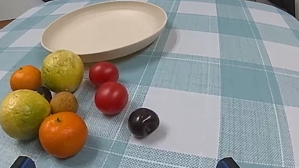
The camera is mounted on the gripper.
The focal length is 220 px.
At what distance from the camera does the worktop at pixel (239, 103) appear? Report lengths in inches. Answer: Around 8.1 inches.
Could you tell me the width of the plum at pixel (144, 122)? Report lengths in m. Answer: 0.027 meters wide.
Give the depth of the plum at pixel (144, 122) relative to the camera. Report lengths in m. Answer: It's roughly 0.182 meters from the lens.
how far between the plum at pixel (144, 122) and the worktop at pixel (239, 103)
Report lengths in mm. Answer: Estimated: 108 millimeters.
